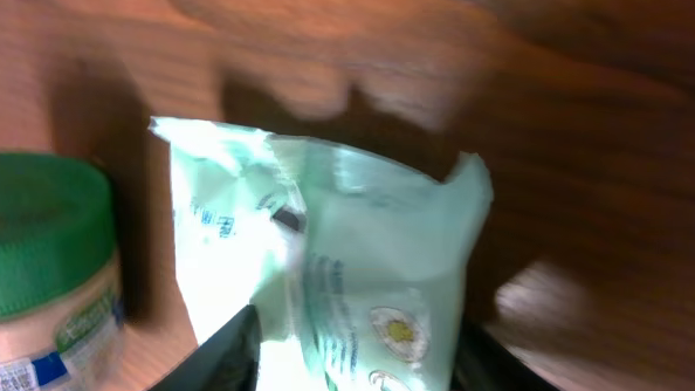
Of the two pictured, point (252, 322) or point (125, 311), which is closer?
point (252, 322)

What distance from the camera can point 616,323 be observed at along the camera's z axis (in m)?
0.075

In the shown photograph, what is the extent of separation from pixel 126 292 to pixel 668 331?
0.179 m

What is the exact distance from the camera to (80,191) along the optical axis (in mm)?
125

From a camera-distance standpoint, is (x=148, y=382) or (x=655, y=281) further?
(x=148, y=382)

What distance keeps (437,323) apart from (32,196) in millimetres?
126

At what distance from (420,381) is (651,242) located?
0.048 meters

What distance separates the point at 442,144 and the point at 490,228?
20mm

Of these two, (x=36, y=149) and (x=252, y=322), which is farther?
(x=36, y=149)

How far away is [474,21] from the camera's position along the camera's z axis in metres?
0.069

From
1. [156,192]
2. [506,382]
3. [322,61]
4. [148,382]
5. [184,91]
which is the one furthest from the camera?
[148,382]

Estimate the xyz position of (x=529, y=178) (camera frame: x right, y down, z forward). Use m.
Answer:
(0.035, -0.003, 0.074)

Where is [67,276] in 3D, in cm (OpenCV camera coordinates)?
(-8.6, 2.5, 11.4)

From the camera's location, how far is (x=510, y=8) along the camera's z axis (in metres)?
0.066

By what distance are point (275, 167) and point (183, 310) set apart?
0.095m

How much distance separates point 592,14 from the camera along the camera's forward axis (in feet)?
0.202

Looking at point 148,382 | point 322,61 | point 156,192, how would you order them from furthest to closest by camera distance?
1. point 148,382
2. point 156,192
3. point 322,61

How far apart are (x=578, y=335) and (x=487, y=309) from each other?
1.8 cm

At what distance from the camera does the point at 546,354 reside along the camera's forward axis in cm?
8.3

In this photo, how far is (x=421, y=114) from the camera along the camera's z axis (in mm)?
79

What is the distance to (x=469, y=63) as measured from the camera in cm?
7.2

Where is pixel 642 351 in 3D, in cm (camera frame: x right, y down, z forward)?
(5.8, 3.1, 7.4)

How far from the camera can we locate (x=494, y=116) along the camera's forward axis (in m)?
0.073
